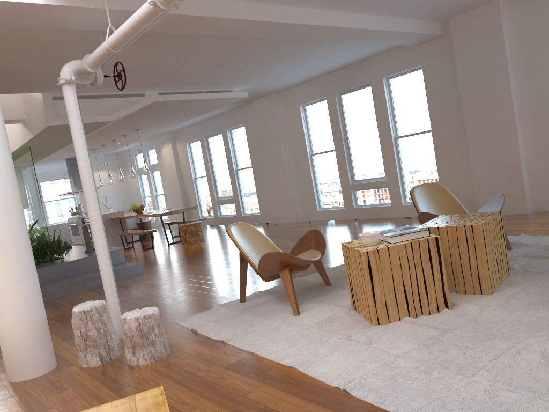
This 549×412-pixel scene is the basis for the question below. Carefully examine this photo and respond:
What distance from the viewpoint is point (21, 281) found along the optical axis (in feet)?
10.9

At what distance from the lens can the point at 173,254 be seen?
843 cm

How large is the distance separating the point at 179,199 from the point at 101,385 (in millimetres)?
10945

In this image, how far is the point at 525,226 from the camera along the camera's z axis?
18.2 ft

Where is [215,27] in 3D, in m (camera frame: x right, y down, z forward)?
(-0.58, -1.75, 4.68)

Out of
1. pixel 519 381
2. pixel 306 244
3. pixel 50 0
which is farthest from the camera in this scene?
pixel 306 244

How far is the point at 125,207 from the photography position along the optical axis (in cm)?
1660

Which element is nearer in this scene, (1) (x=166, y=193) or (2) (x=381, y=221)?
(2) (x=381, y=221)

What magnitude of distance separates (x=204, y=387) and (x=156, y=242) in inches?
335

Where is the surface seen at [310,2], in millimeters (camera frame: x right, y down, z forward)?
(372, -2119, 4964)

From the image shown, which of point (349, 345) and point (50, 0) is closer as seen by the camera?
point (349, 345)

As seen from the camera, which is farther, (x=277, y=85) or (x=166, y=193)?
(x=166, y=193)

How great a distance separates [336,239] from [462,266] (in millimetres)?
3503

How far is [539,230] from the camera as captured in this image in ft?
17.0

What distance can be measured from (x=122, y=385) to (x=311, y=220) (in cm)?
708

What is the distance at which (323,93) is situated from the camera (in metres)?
8.88

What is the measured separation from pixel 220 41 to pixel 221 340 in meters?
3.51

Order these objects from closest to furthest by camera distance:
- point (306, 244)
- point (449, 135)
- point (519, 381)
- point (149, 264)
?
1. point (519, 381)
2. point (306, 244)
3. point (449, 135)
4. point (149, 264)

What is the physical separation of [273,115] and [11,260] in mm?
7195

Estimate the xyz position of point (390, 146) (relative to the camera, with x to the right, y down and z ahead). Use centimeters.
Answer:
(194, -100, 793)

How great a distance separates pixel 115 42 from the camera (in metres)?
3.35

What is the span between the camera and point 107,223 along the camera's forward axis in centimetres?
1184

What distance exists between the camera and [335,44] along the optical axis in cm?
654
